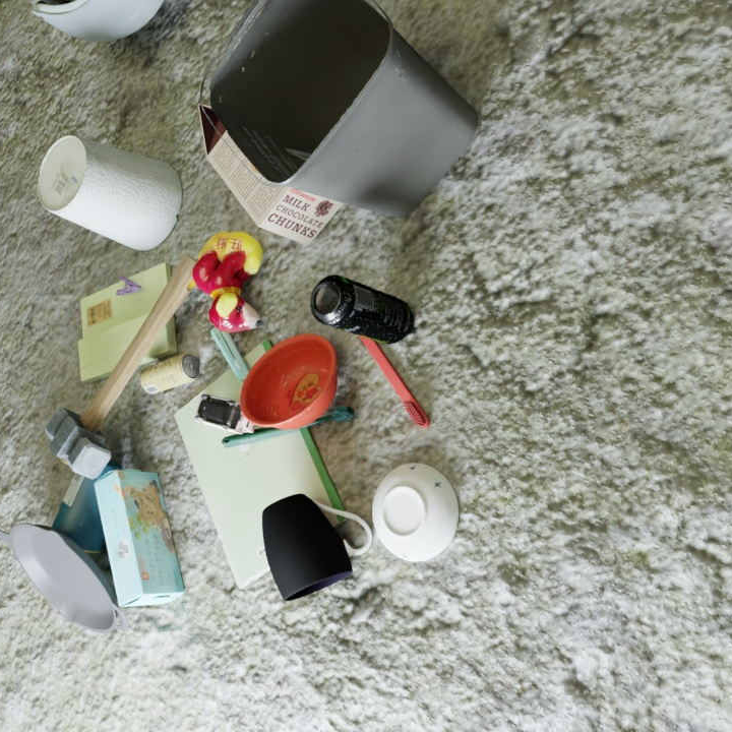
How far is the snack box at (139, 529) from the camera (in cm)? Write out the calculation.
Edge pixels: (125, 469), (153, 605)
Actual size: about 18.2 cm
Size in pixels = sqrt((153 - 125)^2 + (605 - 469)^2) = 139 px
Focal length: about 930 px
Depth = focal length * actual size / size in pixels = 930 * 18.2 / 139 = 121.8 cm
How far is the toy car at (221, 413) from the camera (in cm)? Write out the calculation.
Edge pixels: (196, 409), (253, 425)
Actual size: about 7.3 cm
Size in pixels = sqrt((253 - 196)^2 + (425 - 409)^2) = 59 px
Depth = focal length * actual size / size in pixels = 930 * 7.3 / 59 = 115.1 cm
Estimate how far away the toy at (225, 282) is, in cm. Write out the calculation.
Edge pixels: (225, 231), (225, 332)
Actual size: about 12.9 cm
Size in pixels = 332 - 231 = 101 px
Depth = focal length * actual size / size in pixels = 930 * 12.9 / 101 = 118.8 cm
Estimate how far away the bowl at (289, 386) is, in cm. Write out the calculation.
Edge pixels: (241, 385), (337, 385)
Actual size: about 11.1 cm
Size in pixels = 337 - 241 = 96 px
Depth = focal length * actual size / size in pixels = 930 * 11.1 / 96 = 107.5 cm
